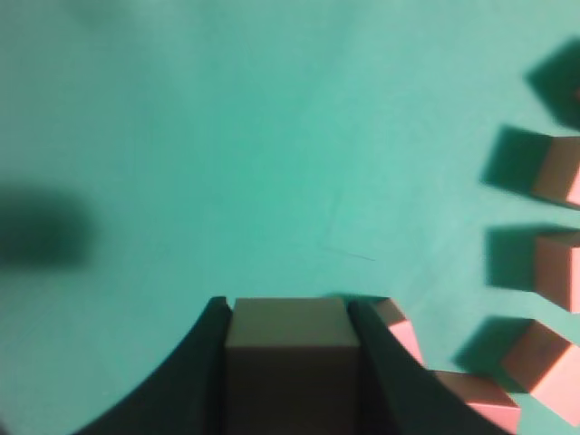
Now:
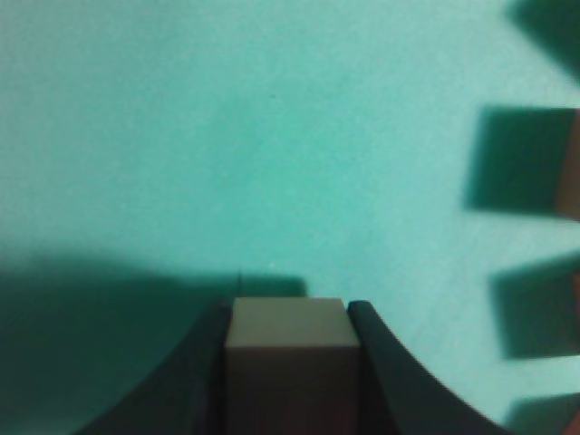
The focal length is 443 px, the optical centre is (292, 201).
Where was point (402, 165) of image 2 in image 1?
[450, 148]
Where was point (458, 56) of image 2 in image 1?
[492, 93]
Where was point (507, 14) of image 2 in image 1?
[523, 76]
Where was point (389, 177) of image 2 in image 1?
[440, 154]
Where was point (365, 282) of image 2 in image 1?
[412, 216]
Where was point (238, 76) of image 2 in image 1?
[368, 77]
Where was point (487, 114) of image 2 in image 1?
[503, 129]
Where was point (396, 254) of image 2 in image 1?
[435, 202]
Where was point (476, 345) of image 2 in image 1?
[471, 273]
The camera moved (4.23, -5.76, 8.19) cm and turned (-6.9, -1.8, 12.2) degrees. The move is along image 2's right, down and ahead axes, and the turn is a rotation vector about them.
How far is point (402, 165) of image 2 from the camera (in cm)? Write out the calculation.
Match in image 1: (450, 148)
Lens distortion: small
Corrected for the turn = (450, 148) rotated by (6.9, 1.8, -12.2) degrees = (449, 57)
Disparity in y = 57 - 165 = -108 px
Pixels from centre = 57 - 201 = -144 px
Depth = (focal length × move down - pixels from centre × move ahead) / disparity = (443 × (-5.76) - (-144) × 8.19) / (-108) = (-2551.68 - (-1179.36)) / (-108) = -1372.32 / (-108) = 12.7 cm
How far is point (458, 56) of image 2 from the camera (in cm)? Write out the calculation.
Match in image 1: (492, 93)
Lens distortion: small
Corrected for the turn = (492, 93) rotated by (6.9, 1.8, -12.2) degrees = (483, -12)
Disparity in y = -12 - 56 = -68 px
Pixels from centre = -12 - 201 = -213 px
Depth = (focal length × move down - pixels from centre × move ahead) / disparity = (443 × (-5.76) - (-213) × 8.19) / (-68) = (-2551.68 - (-1744.47)) / (-68) = -807.21 / (-68) = 11.9 cm
